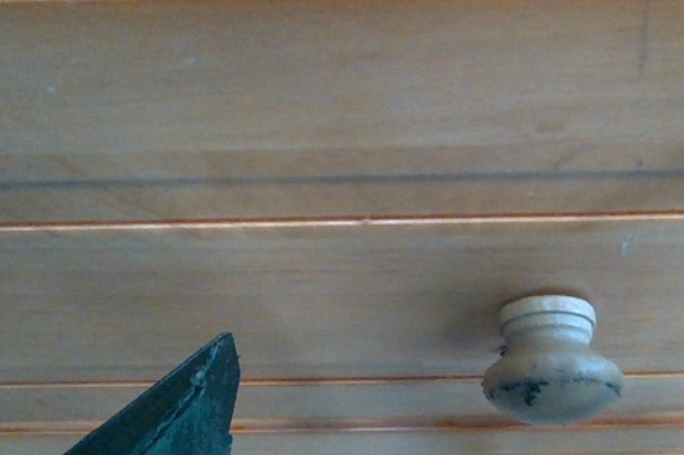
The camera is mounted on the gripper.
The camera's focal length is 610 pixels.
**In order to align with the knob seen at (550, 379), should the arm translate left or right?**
Right.

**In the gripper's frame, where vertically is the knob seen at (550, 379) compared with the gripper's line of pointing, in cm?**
Down by 0.5cm.

